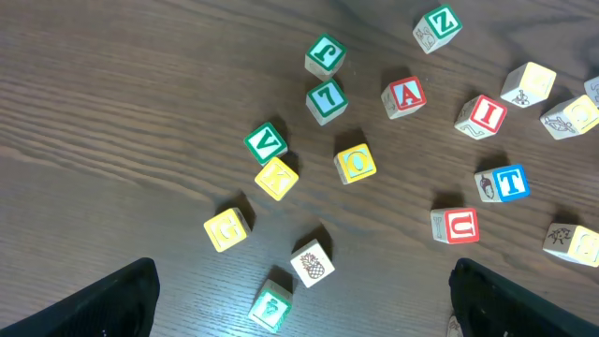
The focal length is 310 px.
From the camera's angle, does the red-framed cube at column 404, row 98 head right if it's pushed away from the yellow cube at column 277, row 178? Yes.
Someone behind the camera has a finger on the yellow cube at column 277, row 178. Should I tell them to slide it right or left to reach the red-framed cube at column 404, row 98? Right.
